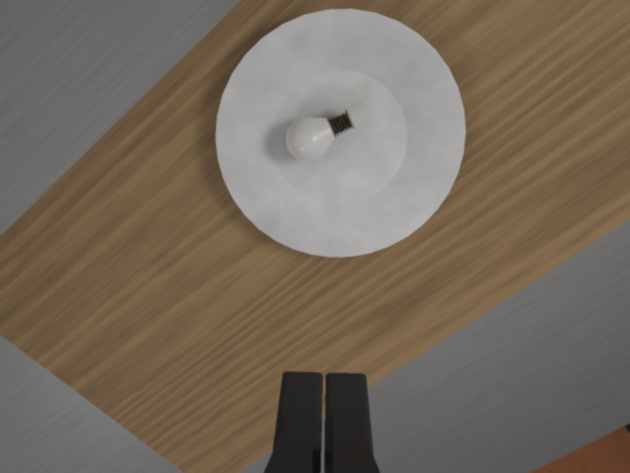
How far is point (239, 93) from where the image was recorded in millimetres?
316

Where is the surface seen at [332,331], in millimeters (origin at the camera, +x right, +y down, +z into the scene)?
(14, 78, 408)

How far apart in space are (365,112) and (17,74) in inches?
9.03

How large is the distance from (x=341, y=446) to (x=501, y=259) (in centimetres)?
31.7

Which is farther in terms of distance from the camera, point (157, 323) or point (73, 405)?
point (73, 405)

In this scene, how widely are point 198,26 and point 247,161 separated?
0.293 ft

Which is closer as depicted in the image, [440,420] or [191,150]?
[191,150]

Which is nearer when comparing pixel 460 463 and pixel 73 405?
pixel 73 405

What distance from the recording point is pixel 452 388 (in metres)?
0.435

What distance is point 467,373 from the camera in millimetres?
429

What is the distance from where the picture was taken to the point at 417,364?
42.4 centimetres

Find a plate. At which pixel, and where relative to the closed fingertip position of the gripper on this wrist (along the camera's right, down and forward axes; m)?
(362, 163), offset (0.031, -0.087, 0.224)

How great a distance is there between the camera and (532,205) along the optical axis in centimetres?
36.5

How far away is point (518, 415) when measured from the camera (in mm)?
449

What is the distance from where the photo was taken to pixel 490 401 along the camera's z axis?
0.442 m

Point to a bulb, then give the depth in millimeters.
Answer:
(315, 135), 312 millimeters

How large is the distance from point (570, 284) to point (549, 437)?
163 mm

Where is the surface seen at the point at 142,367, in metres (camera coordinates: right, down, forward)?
(-0.146, 0.111, 0.421)

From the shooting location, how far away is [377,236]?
358 mm
